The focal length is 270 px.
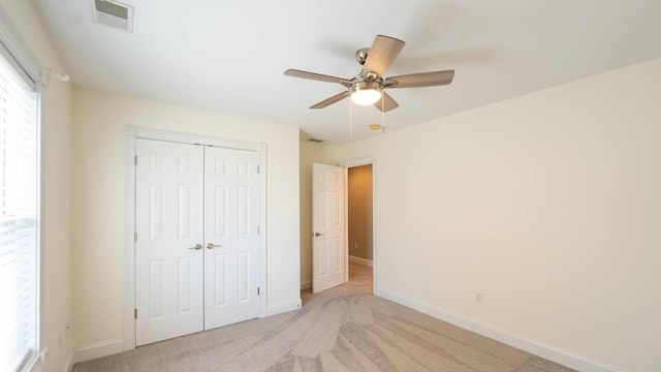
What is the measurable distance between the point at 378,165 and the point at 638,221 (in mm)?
2733

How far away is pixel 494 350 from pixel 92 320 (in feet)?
12.3

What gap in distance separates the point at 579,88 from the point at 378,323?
303 cm

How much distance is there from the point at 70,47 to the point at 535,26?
2963mm

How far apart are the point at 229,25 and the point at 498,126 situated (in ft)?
8.85

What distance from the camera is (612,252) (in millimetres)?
2162

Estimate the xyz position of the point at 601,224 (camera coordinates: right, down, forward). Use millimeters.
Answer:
(2225, 318, 2219)

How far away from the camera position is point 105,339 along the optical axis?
8.21 ft

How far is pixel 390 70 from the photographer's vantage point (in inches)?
83.2

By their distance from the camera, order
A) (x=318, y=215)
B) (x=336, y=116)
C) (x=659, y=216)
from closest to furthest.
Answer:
1. (x=659, y=216)
2. (x=336, y=116)
3. (x=318, y=215)

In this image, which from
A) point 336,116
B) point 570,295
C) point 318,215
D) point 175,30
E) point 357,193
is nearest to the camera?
point 175,30

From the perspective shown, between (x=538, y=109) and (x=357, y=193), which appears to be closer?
(x=538, y=109)

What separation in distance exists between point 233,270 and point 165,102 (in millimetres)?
1992

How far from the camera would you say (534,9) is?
146 cm

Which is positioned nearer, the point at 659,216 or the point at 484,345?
the point at 659,216

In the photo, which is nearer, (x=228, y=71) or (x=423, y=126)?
(x=228, y=71)

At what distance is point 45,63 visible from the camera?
1.71 metres

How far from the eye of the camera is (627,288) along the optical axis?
2.09m

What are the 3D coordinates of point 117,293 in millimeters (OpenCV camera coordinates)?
(-2022, 1023, 2562)

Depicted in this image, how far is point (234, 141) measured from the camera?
323 centimetres

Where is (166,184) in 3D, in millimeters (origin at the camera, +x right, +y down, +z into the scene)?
(-1716, -16, 2834)

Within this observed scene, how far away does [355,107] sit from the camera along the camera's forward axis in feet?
9.70

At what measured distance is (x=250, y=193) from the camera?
3361 millimetres
